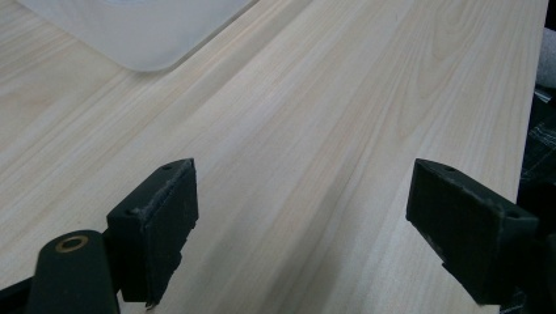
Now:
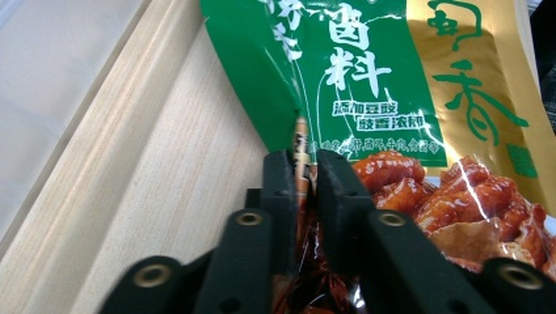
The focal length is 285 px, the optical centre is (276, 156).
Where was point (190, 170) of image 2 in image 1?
[299, 53]
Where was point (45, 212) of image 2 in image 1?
[216, 45]
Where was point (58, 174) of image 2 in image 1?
[226, 32]
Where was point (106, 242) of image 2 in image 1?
[246, 68]
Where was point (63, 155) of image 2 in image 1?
[231, 24]
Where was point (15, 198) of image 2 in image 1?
[209, 29]
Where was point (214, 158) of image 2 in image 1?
[314, 52]
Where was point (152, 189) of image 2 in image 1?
[276, 54]
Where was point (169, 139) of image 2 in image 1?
[291, 36]
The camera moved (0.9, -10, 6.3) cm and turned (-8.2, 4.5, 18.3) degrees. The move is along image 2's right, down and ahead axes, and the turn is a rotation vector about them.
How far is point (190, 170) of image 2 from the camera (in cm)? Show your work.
In image 1: (299, 53)
Lens distortion: small
Without the rotation = (299, 53) rotated by (8.2, -4.5, -18.3) degrees = (235, 6)
Parallax in y = 6 - 170 = -164 px
Pixels from centre = 6 - 156 = -150 px
Depth = (focal length * move down - pixels from centre * move ahead) / parallax = (285 * (-10) - (-150) * 6.3) / (-164) = (-2850 - (-945)) / (-164) = -1905 / (-164) = 11.6 cm
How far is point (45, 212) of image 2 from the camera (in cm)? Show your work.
In image 1: (216, 45)
Lens distortion: small
Without the rotation = (216, 45) rotated by (8.2, -4.5, -18.3) degrees = (146, 23)
Parallax in y = 23 - 212 = -189 px
Pixels from centre = 23 - 156 = -133 px
Depth = (focal length * move down - pixels from centre * move ahead) / parallax = (285 * (-10) - (-133) * 6.3) / (-189) = (-2850 - (-837.9)) / (-189) = -2012.1 / (-189) = 10.6 cm
